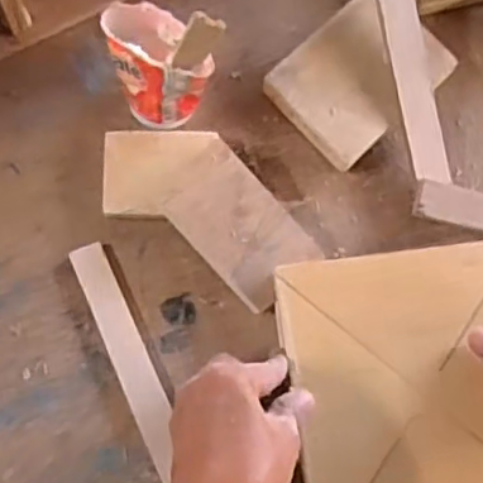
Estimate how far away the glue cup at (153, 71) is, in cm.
44.1
